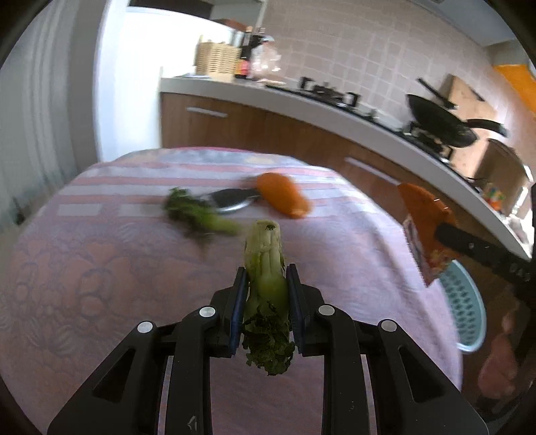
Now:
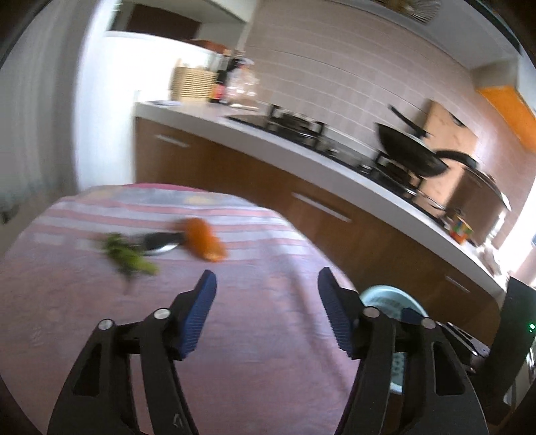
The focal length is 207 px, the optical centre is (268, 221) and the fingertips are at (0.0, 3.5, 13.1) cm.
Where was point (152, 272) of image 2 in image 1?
[231, 232]
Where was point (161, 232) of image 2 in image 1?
[230, 189]
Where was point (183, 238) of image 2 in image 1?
[259, 194]
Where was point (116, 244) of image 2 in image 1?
[180, 202]
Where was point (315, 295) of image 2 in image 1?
[398, 250]
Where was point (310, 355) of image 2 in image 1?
[406, 309]
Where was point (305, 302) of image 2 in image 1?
[391, 258]
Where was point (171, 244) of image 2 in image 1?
[245, 201]
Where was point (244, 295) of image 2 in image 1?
[336, 252]
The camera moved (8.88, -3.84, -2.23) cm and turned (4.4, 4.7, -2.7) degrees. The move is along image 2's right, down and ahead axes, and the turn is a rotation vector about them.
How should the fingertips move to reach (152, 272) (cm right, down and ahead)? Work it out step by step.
In image 1: (231, 232)
Lens distortion: too large to triangulate
Estimated depth ≈ 21.4 cm
Right of the camera ≈ -13.9 cm
Down from the camera ≈ 6.0 cm
Offset = (right, down, depth) − fingertips = (-13.9, 6.0, 21.4) − (0.0, 3.5, 13.1) = (-13.9, 2.5, 8.3) cm
If I closed now, would that point be between the fingertips? no
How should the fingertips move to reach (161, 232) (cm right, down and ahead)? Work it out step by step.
In image 1: (230, 189)
Lens distortion: too large to triangulate
Estimated depth ≈ 26.2 cm
Right of the camera ≈ -15.0 cm
Down from the camera ≈ 1.5 cm
Offset = (right, down, depth) − fingertips = (-15.0, 1.5, 26.2) − (0.0, 3.5, 13.1) = (-15.0, -2.0, 13.1) cm
If I closed now, would that point be between the fingertips? no
